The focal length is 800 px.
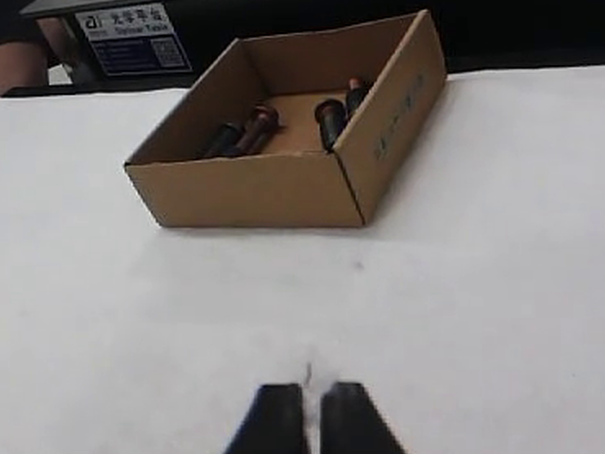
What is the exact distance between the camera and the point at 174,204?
0.469m

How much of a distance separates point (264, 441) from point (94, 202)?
0.466 metres

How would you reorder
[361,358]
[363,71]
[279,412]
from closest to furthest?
1. [279,412]
2. [361,358]
3. [363,71]

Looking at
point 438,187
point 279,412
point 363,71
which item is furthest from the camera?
point 363,71

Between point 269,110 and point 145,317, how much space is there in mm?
168

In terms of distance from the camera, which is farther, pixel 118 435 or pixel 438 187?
pixel 438 187

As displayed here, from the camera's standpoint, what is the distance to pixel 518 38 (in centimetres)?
53.7

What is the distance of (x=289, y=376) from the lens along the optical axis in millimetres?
358

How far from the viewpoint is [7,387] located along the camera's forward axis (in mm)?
416

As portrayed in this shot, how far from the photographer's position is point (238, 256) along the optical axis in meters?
0.439

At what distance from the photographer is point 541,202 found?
1.287 feet

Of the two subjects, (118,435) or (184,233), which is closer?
(118,435)

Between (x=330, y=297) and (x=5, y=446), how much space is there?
0.169m

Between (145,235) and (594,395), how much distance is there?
0.282m

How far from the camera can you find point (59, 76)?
0.920m

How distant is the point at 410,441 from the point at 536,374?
56mm

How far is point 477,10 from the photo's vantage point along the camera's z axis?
0.537 meters

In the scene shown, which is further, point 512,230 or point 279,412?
point 512,230

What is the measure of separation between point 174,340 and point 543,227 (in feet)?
0.615

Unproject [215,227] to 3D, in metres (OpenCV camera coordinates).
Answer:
(-0.051, 0.000, 0.468)

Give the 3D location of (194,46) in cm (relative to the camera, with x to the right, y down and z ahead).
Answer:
(-9.1, -15.2, 68.1)

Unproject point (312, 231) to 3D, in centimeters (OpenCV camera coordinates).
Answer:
(0.5, 0.3, 43.5)

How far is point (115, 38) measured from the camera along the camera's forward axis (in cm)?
71.9
